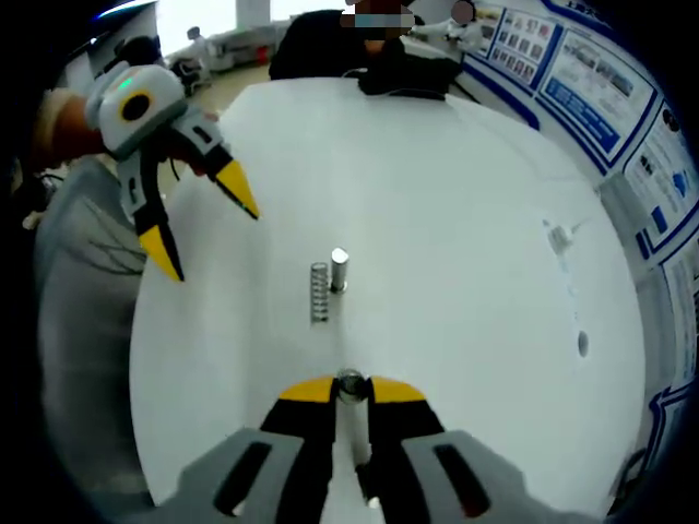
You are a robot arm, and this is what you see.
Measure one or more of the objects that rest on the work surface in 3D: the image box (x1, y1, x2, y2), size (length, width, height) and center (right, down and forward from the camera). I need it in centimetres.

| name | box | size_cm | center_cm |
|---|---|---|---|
| silver metal cylinder | [330, 248, 350, 294] | [1.3, 1.1, 5.8] | [-0.9, 1.1, 18.0] |

